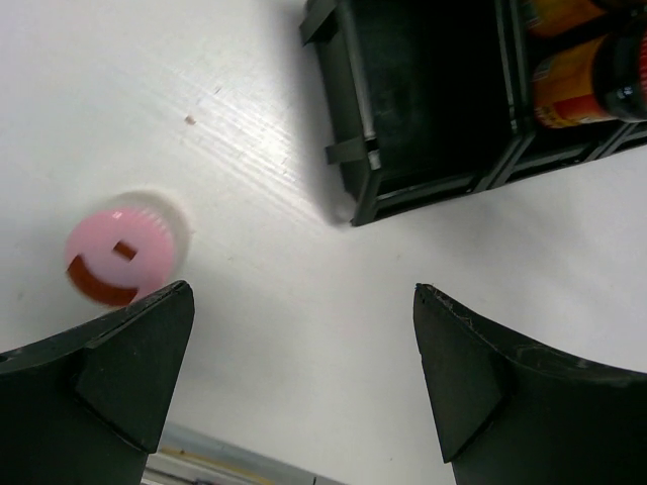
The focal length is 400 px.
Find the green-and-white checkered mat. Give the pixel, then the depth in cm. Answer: Not in the image
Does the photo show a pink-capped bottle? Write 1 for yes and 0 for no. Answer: 1
